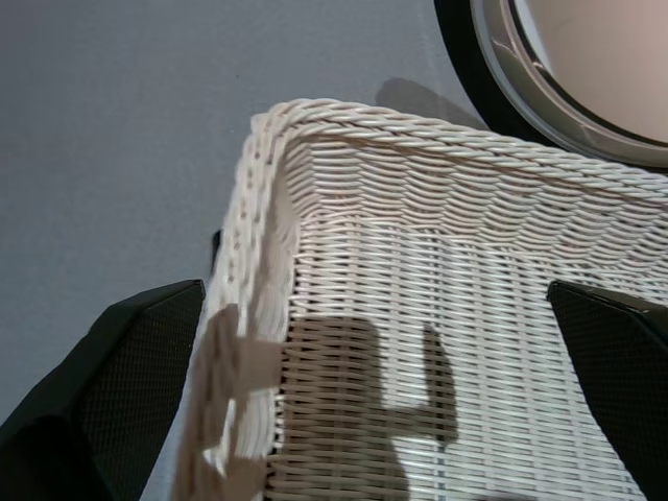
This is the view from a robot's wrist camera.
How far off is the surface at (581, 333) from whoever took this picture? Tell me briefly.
In camera coordinates, the surface at (581, 333) has a depth of 9.1 cm.

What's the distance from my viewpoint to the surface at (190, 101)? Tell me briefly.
The distance from the camera to the surface at (190, 101) is 67.1 cm.

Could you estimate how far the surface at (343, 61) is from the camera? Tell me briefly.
Relative to the camera, the surface at (343, 61) sits at a depth of 70.8 cm.

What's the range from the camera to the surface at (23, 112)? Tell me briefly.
The range from the camera to the surface at (23, 112) is 65.6 cm.

